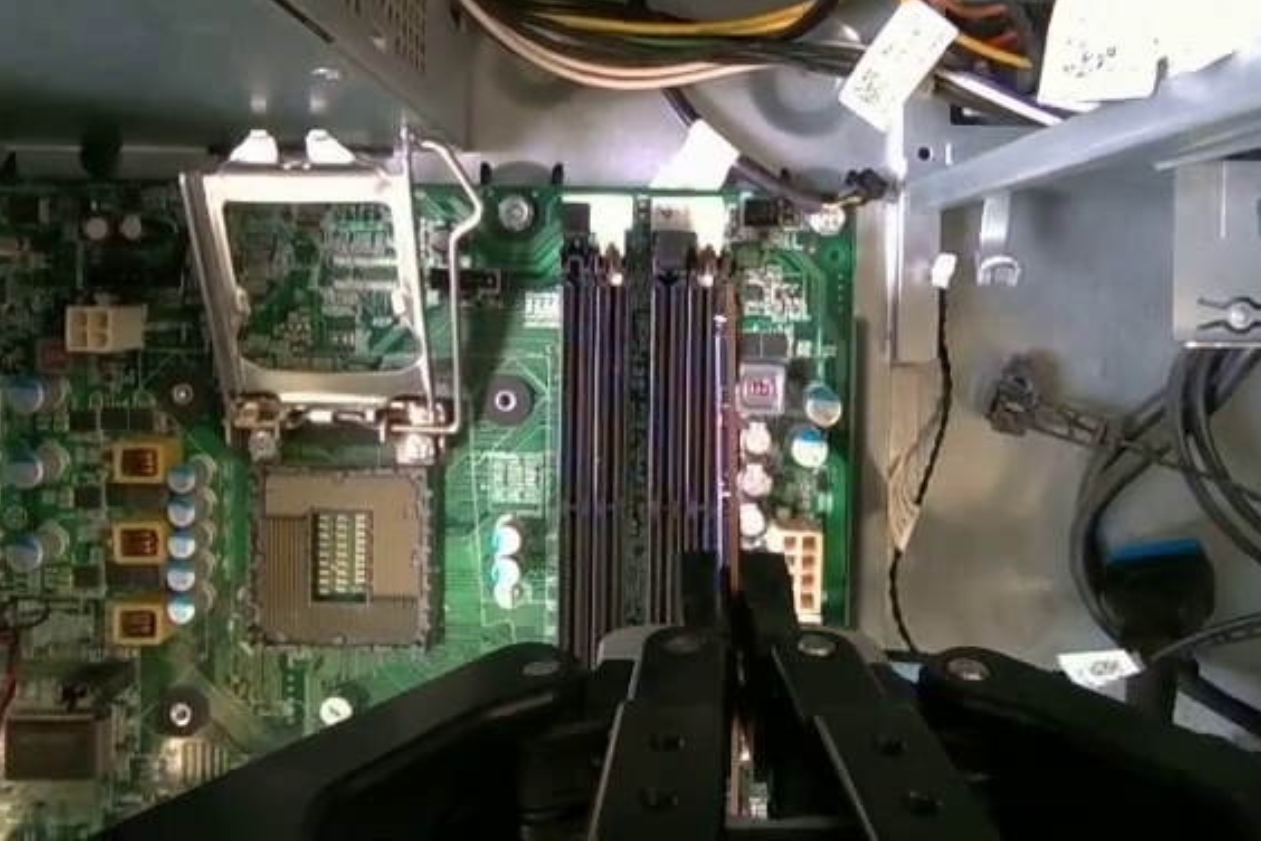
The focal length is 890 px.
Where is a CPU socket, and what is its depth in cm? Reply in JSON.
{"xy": [340, 553], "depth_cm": 20.5}
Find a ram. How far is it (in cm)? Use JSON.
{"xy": [725, 405], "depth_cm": 19.7}
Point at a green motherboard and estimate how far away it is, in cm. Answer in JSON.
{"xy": [504, 439], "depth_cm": 20.6}
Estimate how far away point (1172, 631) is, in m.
0.19
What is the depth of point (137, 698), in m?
0.20
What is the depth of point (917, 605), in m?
0.22
